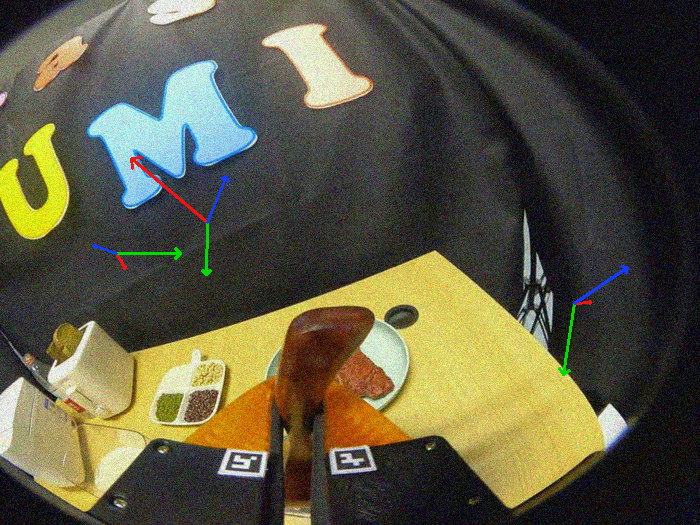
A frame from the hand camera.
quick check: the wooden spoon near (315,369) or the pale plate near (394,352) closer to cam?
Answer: wooden spoon
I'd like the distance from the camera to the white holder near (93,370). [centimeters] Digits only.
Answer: 27.5
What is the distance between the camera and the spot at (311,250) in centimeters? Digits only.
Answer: 60.8
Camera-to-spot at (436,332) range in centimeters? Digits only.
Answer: 35.5
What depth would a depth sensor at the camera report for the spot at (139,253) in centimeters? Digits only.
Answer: 48.8
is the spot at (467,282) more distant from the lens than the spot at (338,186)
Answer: no
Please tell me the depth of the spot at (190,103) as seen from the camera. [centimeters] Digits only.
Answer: 41.2
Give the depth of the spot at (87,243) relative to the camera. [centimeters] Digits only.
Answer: 41.7
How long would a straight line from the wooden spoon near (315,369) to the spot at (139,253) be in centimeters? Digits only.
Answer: 63.8
